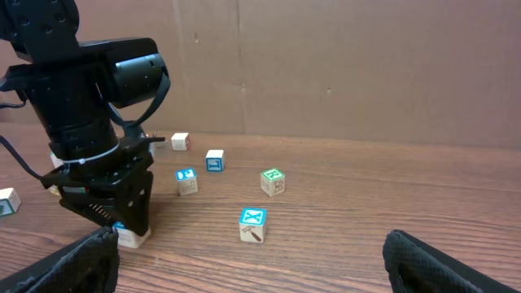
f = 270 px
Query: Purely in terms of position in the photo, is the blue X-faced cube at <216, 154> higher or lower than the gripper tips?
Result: The blue X-faced cube at <216, 154> is higher in the photo.
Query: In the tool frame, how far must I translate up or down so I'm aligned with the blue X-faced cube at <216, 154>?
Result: You'd move 148 mm down.
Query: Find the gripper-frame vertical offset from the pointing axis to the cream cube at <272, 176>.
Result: Go 147 mm down.
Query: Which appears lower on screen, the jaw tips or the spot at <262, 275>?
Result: The spot at <262, 275> is lower in the photo.
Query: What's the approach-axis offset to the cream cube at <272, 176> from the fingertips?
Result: The cream cube at <272, 176> is 290 mm ahead.
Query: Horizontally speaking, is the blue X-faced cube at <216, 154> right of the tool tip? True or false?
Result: false
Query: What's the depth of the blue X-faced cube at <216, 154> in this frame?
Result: Roughly 493 mm.
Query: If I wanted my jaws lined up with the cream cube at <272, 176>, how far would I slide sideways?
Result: About 20 mm to the right.
